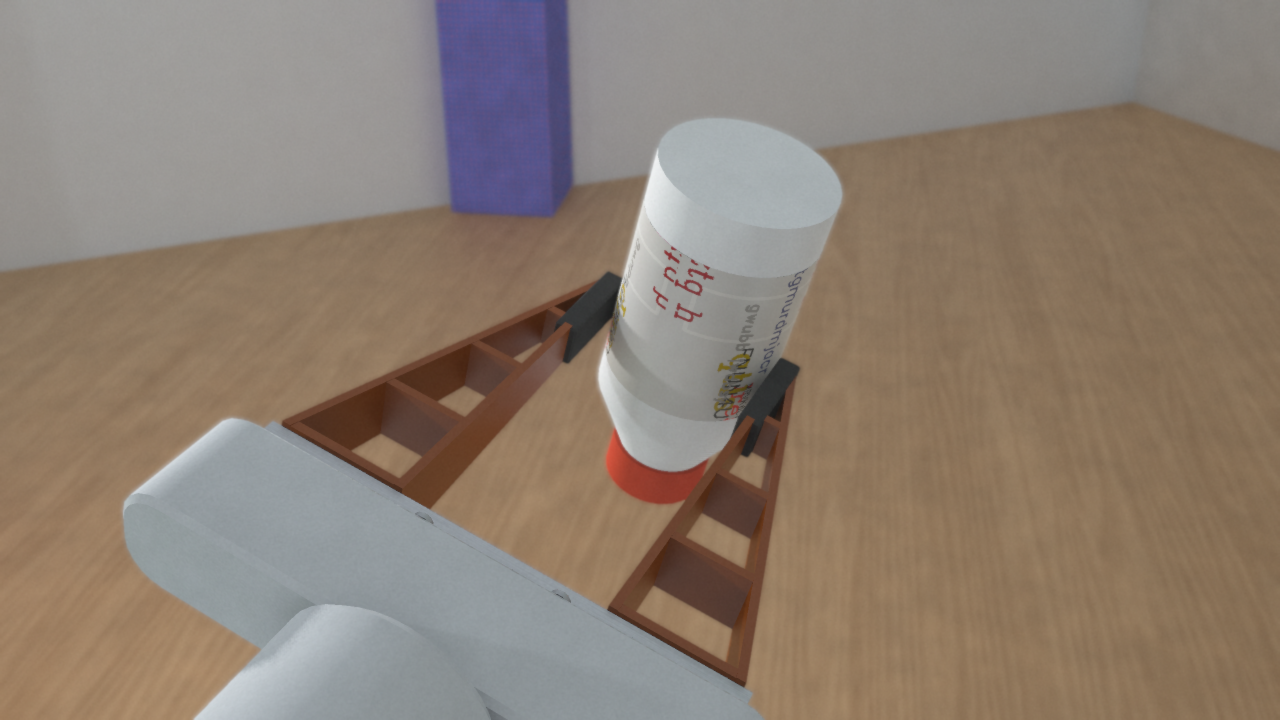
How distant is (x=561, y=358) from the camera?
34.1cm

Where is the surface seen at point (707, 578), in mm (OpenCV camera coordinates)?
(15, 49, 288)

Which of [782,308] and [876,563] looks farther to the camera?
[876,563]

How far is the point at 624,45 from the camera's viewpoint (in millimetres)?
2972

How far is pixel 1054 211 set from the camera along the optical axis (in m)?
2.883

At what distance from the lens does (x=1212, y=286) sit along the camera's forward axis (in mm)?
2500

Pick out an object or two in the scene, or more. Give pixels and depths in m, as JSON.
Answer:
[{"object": "bottle", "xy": [708, 295], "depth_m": 0.317}]

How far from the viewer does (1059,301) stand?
2442 mm

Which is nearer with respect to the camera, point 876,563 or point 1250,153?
point 876,563

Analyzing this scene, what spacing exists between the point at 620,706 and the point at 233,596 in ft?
0.272

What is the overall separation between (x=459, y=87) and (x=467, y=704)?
2.643 meters

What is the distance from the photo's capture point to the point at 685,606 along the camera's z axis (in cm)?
161.5

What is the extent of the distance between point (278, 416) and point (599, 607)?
1.886 metres

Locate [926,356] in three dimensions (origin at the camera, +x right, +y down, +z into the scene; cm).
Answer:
(50.2, -0.6, 223.7)

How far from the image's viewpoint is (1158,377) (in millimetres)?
2160

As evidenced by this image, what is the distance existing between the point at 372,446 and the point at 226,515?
175.3 centimetres

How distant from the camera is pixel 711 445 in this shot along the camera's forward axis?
13.90 inches

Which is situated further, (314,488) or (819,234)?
(819,234)
